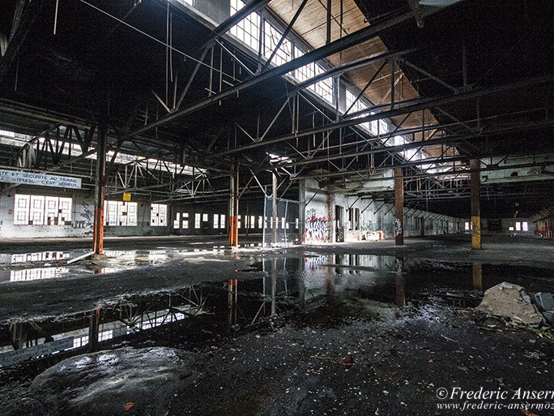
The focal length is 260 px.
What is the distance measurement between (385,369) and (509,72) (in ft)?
34.7

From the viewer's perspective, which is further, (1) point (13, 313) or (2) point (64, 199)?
(2) point (64, 199)

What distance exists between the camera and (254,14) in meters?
9.67

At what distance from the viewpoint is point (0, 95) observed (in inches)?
373

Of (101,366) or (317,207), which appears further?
(317,207)

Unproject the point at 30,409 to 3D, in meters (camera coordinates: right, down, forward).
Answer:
(-1.94, 1.59, 1.99)

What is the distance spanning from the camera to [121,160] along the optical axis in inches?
871

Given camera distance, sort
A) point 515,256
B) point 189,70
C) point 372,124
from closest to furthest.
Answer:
1. point 189,70
2. point 515,256
3. point 372,124

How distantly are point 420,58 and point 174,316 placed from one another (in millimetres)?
9991

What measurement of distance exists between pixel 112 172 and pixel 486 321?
88.4 feet

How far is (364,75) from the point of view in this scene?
14.2 meters

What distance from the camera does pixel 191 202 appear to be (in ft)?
117

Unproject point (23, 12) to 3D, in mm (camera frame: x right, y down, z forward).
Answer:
(-5411, -4164, 5389)

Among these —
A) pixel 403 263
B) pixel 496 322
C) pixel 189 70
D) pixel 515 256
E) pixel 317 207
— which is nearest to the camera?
pixel 496 322

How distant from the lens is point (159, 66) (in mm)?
8692

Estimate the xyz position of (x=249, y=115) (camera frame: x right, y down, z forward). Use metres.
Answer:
(-1.37, -4.47, 12.43)

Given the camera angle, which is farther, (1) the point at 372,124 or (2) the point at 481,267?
(1) the point at 372,124

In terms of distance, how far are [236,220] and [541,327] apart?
1435 centimetres

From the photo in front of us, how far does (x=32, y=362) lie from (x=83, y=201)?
3025cm

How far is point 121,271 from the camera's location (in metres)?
8.18

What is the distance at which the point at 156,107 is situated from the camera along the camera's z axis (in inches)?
430

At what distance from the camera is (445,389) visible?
2.42 metres

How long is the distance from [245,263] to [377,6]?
8996 mm
